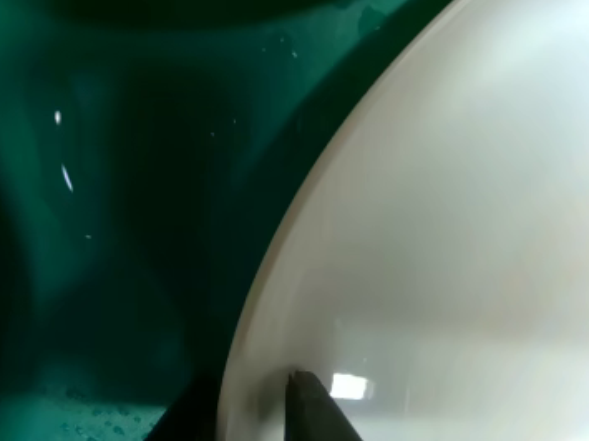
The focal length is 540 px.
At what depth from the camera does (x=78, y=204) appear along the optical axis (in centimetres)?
8.6

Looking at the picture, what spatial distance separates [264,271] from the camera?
9.2 centimetres

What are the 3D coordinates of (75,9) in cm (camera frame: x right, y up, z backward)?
(-3.3, 3.2, -7.8)

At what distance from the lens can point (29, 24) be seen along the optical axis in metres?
0.078

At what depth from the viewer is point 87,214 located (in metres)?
0.087

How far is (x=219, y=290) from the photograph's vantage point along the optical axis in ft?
0.304

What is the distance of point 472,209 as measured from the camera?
9.5 centimetres

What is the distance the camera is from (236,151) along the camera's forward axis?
0.285ft

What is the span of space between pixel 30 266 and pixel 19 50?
35 millimetres

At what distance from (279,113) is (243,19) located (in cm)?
1.6

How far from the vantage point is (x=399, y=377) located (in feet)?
0.331

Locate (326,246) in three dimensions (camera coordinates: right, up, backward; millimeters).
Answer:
(5, -4, -93)

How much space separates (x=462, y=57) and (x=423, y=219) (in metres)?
0.027

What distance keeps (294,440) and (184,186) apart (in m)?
0.042

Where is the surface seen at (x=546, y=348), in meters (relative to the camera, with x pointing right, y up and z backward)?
(0.048, -0.024, -0.106)

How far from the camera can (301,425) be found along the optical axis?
0.075 m
